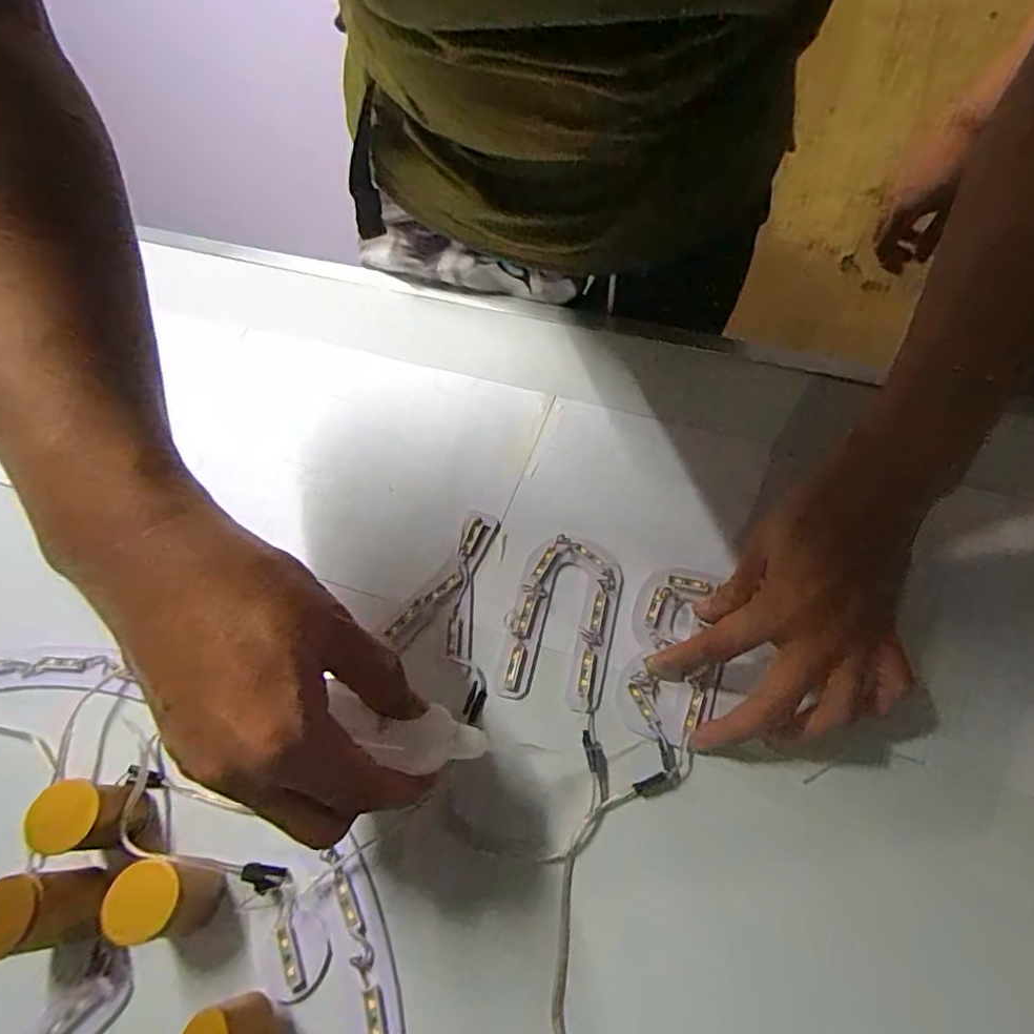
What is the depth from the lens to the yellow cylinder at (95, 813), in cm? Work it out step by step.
Edges: (22, 823), (153, 805)
Physical size parallel to the image plane ≈ 6.8 cm
Size in pixels = √((153 - 22)² + (823 - 805)²) = 132 px
Focal length ≈ 600 px
Distance from the camera = focal length × physical size / size in pixels = 600 × 6.8 / 132 = 30.9 cm
